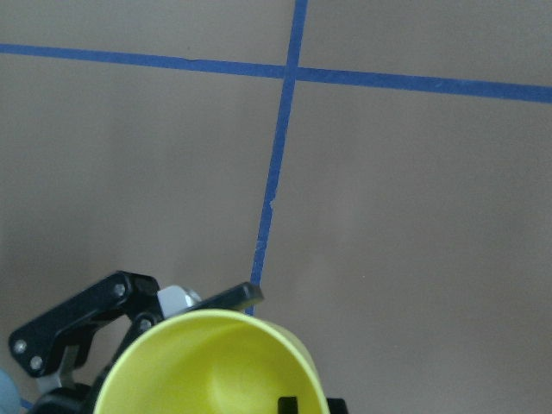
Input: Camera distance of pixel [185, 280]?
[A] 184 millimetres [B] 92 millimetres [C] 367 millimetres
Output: C
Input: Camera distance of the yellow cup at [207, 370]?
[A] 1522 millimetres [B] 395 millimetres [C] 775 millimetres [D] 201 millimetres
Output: D
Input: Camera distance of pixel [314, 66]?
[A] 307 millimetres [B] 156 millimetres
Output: A
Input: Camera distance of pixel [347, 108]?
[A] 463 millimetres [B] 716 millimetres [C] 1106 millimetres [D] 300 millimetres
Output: D
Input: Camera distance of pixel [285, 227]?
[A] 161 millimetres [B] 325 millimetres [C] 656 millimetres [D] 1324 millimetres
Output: B
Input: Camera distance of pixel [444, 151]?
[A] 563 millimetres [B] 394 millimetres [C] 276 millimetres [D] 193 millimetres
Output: C
